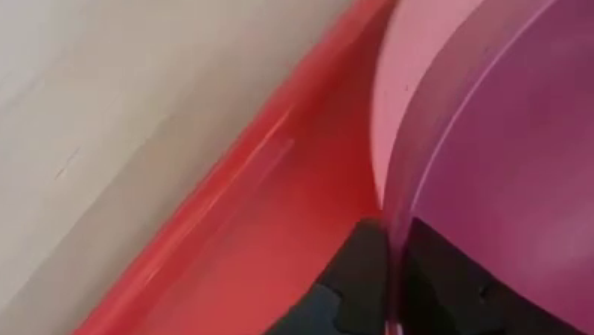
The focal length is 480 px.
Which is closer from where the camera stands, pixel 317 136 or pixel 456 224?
pixel 456 224

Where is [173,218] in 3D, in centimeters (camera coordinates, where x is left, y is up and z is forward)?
(5.3, -2.2, 21.3)

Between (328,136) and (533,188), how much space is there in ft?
0.37

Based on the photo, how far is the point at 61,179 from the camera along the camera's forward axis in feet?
0.68

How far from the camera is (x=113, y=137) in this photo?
8.23 inches

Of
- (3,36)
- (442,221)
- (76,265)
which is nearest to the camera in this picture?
(442,221)

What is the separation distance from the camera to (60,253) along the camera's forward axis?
0.21 m

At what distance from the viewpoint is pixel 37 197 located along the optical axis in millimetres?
207

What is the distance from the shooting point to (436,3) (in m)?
0.21

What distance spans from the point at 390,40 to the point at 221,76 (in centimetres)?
7.6

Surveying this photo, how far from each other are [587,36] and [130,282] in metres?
0.19

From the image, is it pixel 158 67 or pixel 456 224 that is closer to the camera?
pixel 456 224

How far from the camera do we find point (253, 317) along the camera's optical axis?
9.25 inches

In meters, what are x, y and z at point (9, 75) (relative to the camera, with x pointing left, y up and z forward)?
(0.112, 0.036, 0.198)

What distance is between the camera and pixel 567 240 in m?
0.13

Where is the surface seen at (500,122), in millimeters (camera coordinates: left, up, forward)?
(-51, 11, 116)

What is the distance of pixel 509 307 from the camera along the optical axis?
0.06 m

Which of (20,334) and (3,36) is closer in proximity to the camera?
(3,36)

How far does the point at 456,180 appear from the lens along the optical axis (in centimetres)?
11.7

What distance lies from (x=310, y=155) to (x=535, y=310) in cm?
16.7

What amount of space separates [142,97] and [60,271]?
82mm

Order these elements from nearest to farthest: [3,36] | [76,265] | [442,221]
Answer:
[442,221], [3,36], [76,265]
